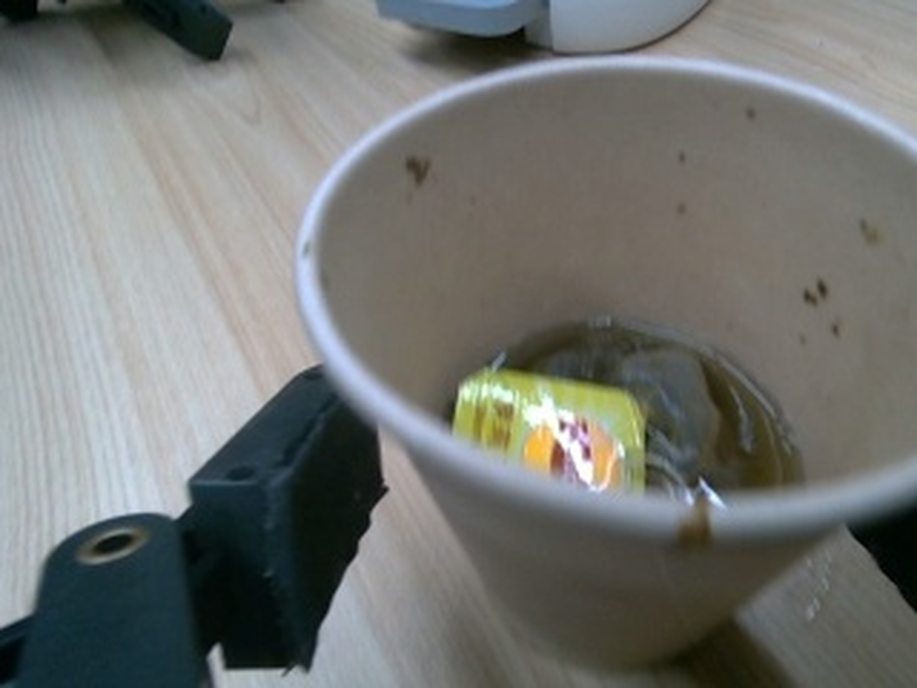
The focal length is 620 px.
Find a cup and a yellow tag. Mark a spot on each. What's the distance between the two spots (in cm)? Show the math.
Cup: at (677, 193), depth ≈ 9.7 cm
Yellow tag: at (563, 425), depth ≈ 9.8 cm
Offset in the image plane ≈ 4.0 cm
Depth offset = 9.8 - 9.7 = 0.1 cm
Straight-line distance = √(offset in the image plane² + depth offset²) = √(4.0² + 0.1²) = 4.0 cm
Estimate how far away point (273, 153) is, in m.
0.229
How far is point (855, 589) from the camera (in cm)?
12.0
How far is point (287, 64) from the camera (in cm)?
27.7
